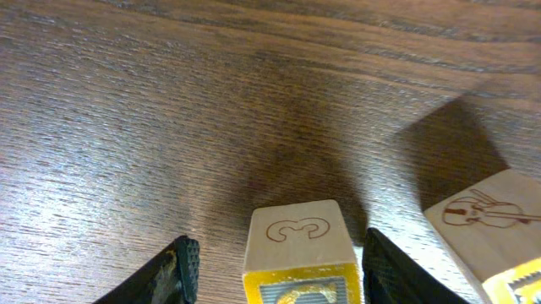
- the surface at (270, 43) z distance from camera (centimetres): 8
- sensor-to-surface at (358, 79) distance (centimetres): 8
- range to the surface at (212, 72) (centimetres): 8
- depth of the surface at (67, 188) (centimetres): 10
